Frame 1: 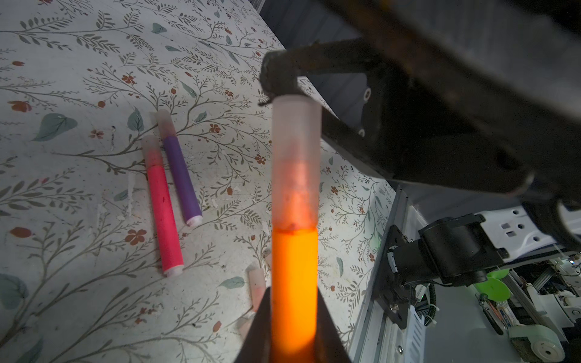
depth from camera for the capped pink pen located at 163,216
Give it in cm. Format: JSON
{"value_cm": 18.1}
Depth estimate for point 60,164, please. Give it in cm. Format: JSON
{"value_cm": 16.5}
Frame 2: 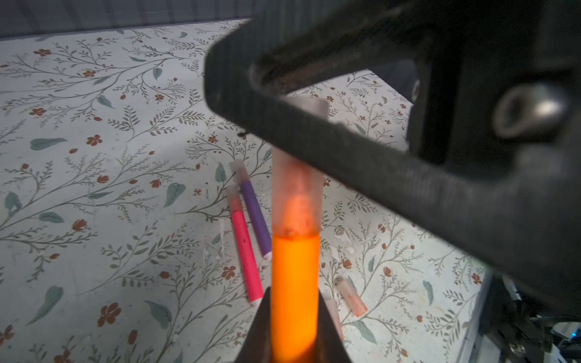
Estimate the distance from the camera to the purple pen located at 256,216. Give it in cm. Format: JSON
{"value_cm": 24.7}
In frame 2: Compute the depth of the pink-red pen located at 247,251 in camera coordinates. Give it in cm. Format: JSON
{"value_cm": 22.3}
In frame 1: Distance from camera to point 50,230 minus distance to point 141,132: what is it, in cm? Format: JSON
{"value_cm": -7.5}
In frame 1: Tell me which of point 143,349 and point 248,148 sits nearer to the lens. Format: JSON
{"value": "point 143,349"}
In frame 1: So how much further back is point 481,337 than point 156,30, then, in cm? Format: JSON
{"value_cm": 15.0}
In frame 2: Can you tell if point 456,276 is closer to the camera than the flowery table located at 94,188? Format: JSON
{"value": false}
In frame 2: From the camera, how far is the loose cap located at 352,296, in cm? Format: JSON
{"value_cm": 22.7}
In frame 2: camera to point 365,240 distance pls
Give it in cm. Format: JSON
{"value_cm": 28.2}
